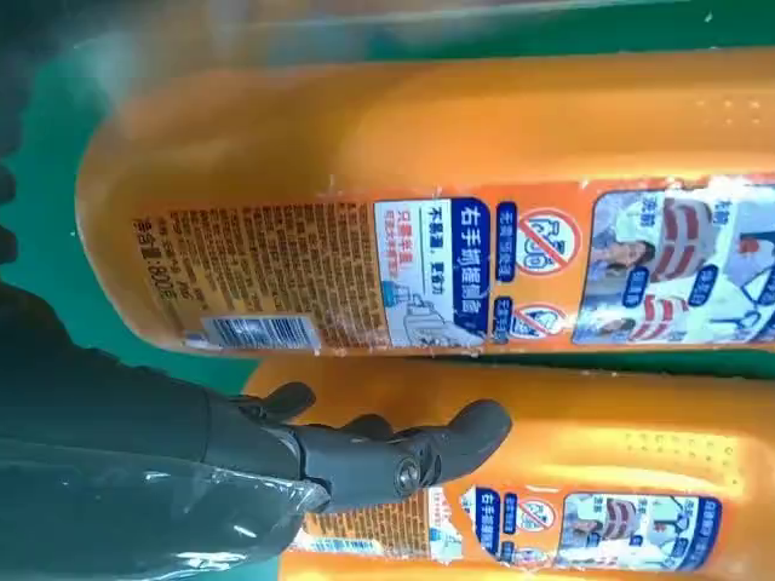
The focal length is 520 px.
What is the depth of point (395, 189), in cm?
11.3
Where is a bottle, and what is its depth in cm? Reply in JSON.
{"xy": [583, 202], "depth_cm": 10.9}
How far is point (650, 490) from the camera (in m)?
0.17
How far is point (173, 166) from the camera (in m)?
0.12
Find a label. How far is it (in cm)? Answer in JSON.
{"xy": [564, 265], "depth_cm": 11.8}
